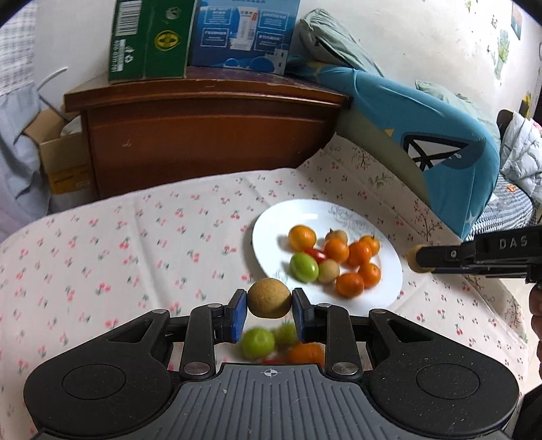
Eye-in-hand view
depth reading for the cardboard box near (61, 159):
37.1 cm.
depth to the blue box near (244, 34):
45.3 cm.
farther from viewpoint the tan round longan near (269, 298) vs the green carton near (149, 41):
The green carton.
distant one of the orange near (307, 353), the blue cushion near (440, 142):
The blue cushion.
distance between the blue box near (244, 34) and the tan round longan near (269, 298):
59.5 cm.
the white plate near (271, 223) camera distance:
33.0 cm.
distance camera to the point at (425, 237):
33.5 cm.
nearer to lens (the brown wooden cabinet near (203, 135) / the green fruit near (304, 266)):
The green fruit.
